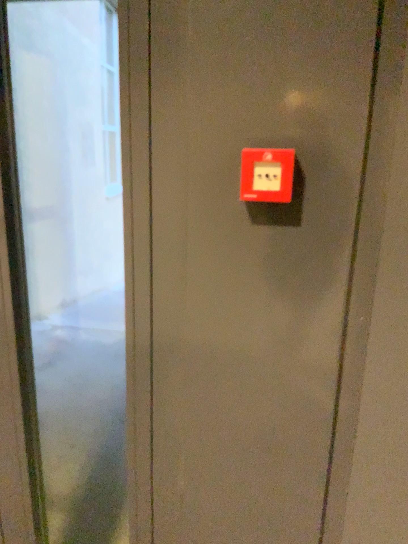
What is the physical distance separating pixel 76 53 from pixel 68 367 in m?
2.14

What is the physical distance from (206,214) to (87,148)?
2645 mm

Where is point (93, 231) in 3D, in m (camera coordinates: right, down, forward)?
(-0.81, -0.25, 3.40)

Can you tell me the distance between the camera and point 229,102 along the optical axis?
0.80 m

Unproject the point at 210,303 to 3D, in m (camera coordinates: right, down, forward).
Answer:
(0.01, 0.07, 0.90)

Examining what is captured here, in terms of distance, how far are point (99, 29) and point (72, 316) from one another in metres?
2.12

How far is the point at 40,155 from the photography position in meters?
3.37

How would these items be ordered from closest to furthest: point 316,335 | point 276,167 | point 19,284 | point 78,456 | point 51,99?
point 276,167 → point 316,335 → point 19,284 → point 78,456 → point 51,99

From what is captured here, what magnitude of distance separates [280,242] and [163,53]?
0.39 m

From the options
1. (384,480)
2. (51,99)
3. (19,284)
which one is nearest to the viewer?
(384,480)

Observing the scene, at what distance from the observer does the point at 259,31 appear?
0.76 meters

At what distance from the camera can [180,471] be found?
1.02 meters

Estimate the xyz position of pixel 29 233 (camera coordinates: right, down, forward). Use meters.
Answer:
(-1.33, -0.25, 3.53)

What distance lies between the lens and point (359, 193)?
81 cm

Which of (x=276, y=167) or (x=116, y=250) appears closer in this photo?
(x=276, y=167)

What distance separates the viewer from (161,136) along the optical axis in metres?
0.84

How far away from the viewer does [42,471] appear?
7.14 feet

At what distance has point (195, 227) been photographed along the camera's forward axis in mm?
870

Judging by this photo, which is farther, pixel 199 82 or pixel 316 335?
pixel 316 335

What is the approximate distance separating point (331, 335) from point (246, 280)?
192 mm

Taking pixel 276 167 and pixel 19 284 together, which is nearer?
pixel 276 167

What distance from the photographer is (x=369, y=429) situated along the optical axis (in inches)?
36.6

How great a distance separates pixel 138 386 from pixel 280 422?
310 mm
